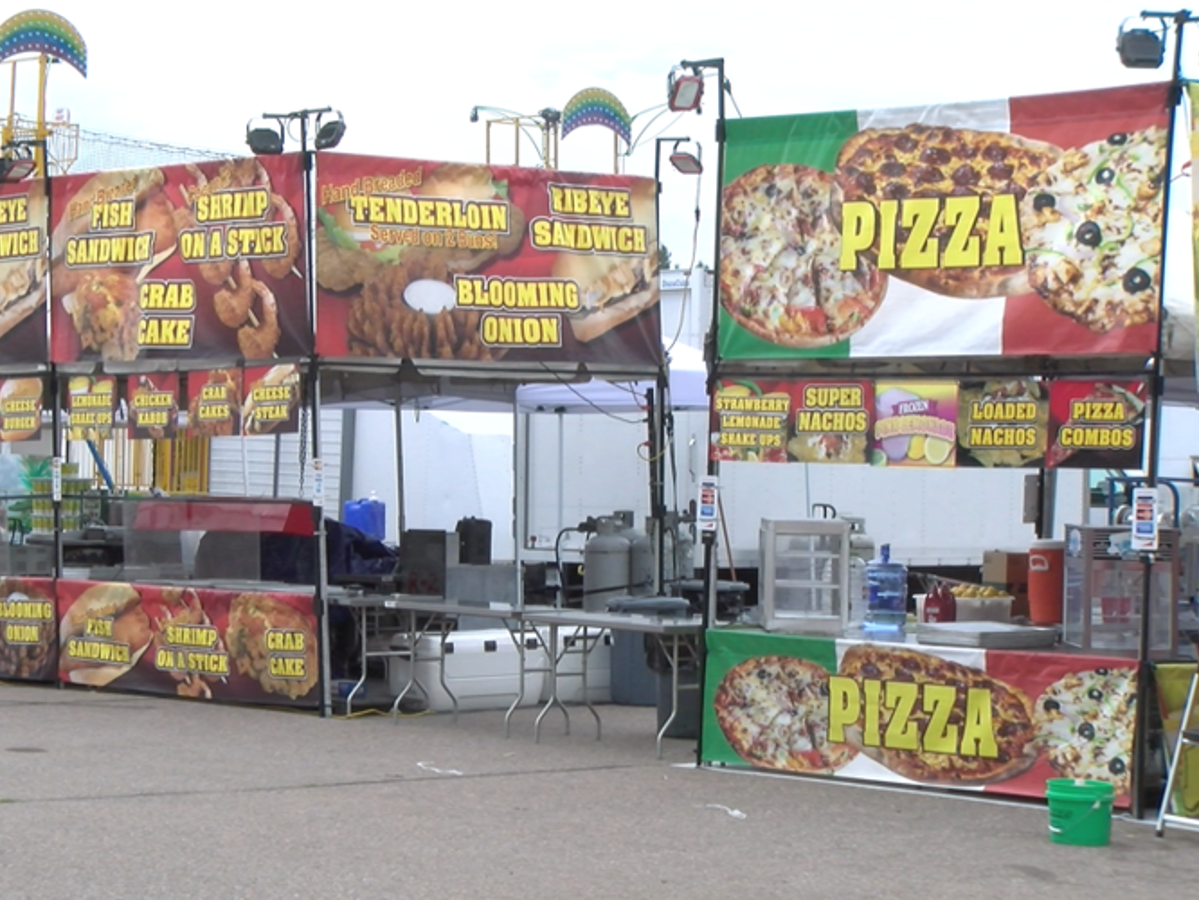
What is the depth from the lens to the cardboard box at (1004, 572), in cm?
1238.3
